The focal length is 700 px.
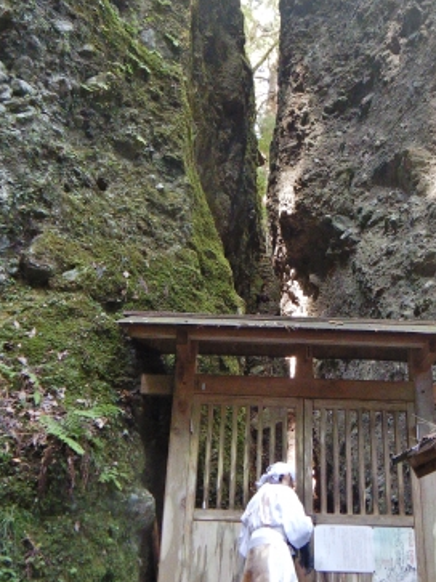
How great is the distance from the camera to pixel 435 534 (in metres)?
6.84

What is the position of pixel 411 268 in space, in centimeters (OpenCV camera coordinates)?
(311, -36, 1105)

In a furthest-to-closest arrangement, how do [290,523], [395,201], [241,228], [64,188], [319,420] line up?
[241,228] > [395,201] > [64,188] > [319,420] > [290,523]

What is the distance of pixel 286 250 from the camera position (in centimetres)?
1520

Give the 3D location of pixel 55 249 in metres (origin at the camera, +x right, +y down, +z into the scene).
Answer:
(-1.90, -0.49, 8.34)

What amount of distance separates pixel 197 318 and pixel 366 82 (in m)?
9.11

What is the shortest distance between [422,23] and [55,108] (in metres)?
7.54

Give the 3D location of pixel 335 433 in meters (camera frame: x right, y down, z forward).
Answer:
(1.25, 1.51, 7.31)

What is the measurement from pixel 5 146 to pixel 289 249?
24.9 ft

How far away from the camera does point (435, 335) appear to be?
7085 mm

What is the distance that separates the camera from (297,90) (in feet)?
53.6

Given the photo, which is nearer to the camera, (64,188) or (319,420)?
(319,420)

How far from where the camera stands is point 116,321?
25.4 feet

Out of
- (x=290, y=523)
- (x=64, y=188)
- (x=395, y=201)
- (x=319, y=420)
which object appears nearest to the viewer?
(x=290, y=523)

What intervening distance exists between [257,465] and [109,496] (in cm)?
156

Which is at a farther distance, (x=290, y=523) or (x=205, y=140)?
(x=205, y=140)

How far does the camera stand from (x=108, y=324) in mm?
7964

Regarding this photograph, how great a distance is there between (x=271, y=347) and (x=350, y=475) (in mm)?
1585

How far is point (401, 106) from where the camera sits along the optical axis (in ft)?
42.2

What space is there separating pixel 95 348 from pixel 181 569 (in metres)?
2.45

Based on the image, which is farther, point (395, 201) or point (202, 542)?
point (395, 201)

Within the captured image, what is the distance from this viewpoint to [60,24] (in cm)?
1009

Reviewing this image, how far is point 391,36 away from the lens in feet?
45.3
